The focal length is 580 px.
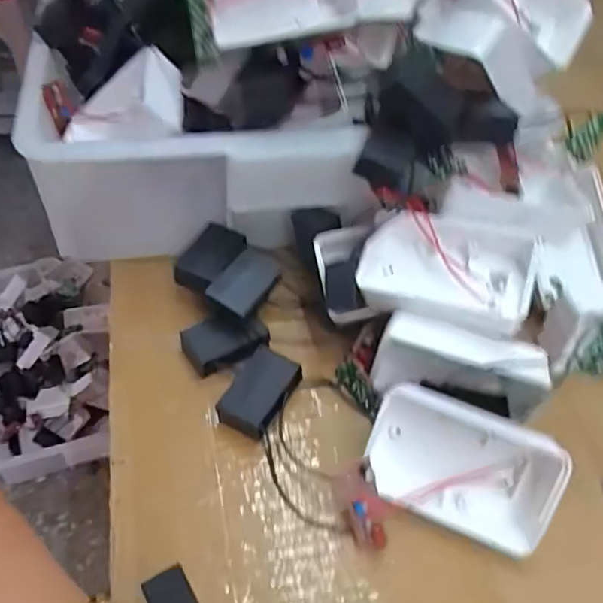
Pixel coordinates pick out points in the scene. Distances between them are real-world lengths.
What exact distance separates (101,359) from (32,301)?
24.6cm

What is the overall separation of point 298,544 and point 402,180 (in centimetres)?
19.7

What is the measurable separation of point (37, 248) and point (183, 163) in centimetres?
134.3

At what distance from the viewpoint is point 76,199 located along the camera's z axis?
0.34 meters

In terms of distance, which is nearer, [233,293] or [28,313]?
[233,293]

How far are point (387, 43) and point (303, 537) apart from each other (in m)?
0.30

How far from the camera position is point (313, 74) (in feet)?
1.18

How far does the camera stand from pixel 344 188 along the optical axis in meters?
0.36

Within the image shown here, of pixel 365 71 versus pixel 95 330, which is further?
pixel 95 330

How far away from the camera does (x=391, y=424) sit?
0.31 metres

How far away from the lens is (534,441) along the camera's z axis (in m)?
0.28

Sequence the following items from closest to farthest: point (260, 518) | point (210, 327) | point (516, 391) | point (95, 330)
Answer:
point (260, 518) < point (516, 391) < point (210, 327) < point (95, 330)

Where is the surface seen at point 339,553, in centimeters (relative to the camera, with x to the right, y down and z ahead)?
(1.8, 12.4, 28.8)

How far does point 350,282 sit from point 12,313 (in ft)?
3.61

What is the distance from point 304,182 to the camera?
356mm

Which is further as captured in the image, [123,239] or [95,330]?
[95,330]

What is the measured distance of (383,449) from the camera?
0.32 meters

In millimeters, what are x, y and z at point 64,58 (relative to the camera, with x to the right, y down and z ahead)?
(-169, -173, 406)

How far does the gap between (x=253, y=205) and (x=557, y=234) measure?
0.18 metres

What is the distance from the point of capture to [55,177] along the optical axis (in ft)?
1.06

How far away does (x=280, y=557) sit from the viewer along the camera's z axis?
0.932 feet

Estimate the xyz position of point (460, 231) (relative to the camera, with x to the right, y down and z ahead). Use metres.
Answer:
(0.091, -0.040, 0.343)

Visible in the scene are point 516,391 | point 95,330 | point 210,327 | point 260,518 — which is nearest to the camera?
point 260,518
